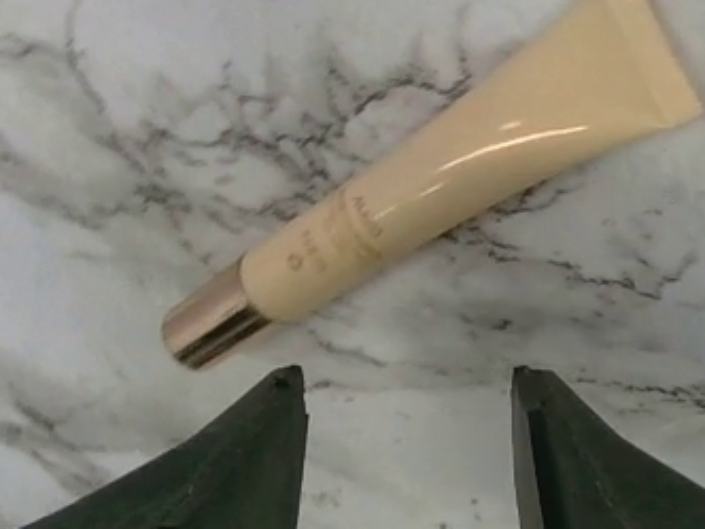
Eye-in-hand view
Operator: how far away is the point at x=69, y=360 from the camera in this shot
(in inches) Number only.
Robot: 9.4
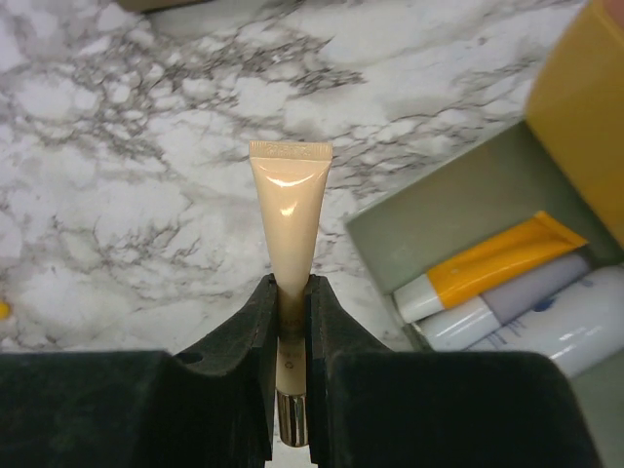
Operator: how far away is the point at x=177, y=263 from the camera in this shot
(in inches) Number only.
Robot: 13.8
